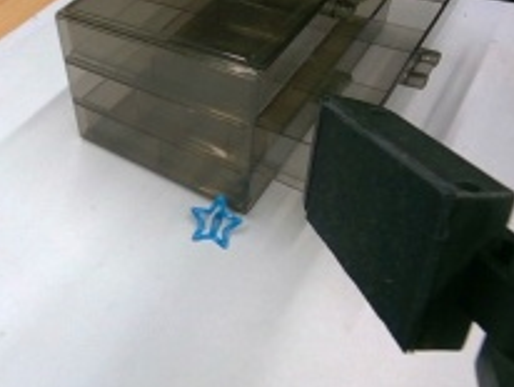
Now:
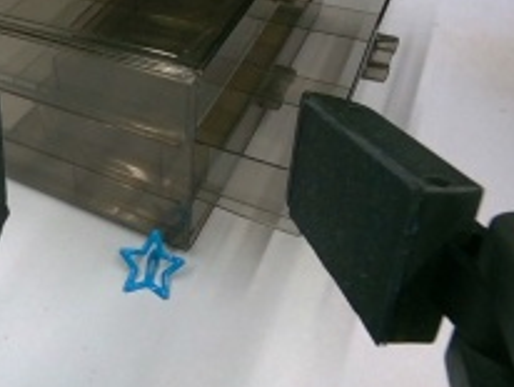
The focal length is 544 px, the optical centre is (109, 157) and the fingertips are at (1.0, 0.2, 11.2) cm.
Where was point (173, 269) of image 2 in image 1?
[232, 226]
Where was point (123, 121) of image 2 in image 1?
[202, 107]
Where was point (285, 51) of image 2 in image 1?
[344, 59]
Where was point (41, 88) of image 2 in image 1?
[139, 78]
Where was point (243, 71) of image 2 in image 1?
[303, 73]
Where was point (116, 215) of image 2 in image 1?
[190, 182]
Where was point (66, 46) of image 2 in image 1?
[160, 47]
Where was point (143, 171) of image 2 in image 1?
[215, 147]
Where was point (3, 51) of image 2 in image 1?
[110, 47]
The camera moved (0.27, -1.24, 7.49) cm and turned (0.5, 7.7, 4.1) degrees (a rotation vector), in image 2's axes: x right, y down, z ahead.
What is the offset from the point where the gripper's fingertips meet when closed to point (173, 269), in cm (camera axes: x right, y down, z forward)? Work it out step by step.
Match in image 1: (232, 226)
Lens distortion: small
With the camera's turn undone = (232, 226) rotated by (-0.5, -7.7, -4.1) degrees = (162, 223)
Shift in y = 223 − 269 = -46 px
Pixels from centre = 223 − 157 = 66 px
Depth = (focal length × move down − pixels from centre × move ahead) / shift = (544 × (-1.24) − 66 × 7.49) / (-46) = (-674.56 − 494.34) / (-46) = -1168.9 / (-46) = 25.4 cm
Right of the camera = (x − centre x) × depth / focal length = (173 − 109) × 25.4 / 544 = 3.0 cm
Down from the camera = (y − centre y) × depth / focal length = (269 − 157) × 25.4 / 544 = 5.2 cm
Offset = (right, down, depth) − fingertips = (3.0, 5.2, 25.4) − (1.0, 0.2, 11.2) = (2.0, 5.0, 14.2) cm
Would closing now pinch that exact spot? no
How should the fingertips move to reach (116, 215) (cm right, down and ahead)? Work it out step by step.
Match in image 1: (190, 182)
Lens distortion: small
With the camera's turn undone = (190, 182) rotated by (-0.5, -7.7, -4.1) degrees = (118, 183)
Shift in y = 183 − 215 = -32 px
Pixels from centre = 183 − 157 = 26 px
Depth = (focal length × move down − pixels from centre × move ahead) / shift = (544 × (-1.24) − 26 × 7.49) / (-32) = (-674.56 − 194.74) / (-32) = -869.3 / (-32) = 27.2 cm
Right of the camera = (x − centre x) × depth / focal length = (116 − 109) × 27.2 / 544 = 0.4 cm
Down from the camera = (y − centre y) × depth / focal length = (215 − 157) × 27.2 / 544 = 2.9 cm
Offset = (right, down, depth) − fingertips = (0.4, 2.9, 27.2) − (1.0, 0.2, 11.2) = (-0.6, 2.7, 16.0) cm
Would closing now pinch that exact spot? no
